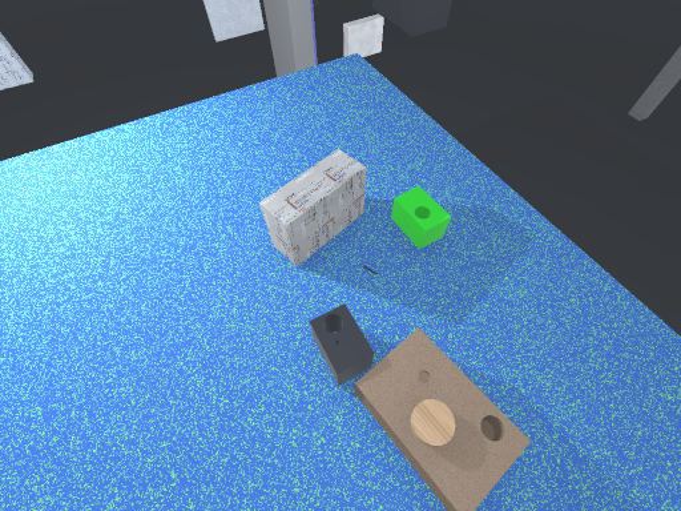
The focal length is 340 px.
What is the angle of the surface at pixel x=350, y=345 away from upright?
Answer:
90 degrees
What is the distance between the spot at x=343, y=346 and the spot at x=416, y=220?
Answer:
0.28 m
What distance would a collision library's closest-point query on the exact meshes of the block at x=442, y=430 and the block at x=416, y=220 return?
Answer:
0.19 m
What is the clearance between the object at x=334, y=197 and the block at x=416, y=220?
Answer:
0.06 m
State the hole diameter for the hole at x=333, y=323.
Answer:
0.03 m
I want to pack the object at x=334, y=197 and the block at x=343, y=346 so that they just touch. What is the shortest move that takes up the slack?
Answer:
0.14 m
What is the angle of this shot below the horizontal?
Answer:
57 degrees
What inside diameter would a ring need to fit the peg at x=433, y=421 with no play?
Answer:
0.05 m
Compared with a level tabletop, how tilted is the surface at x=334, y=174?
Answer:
0 degrees
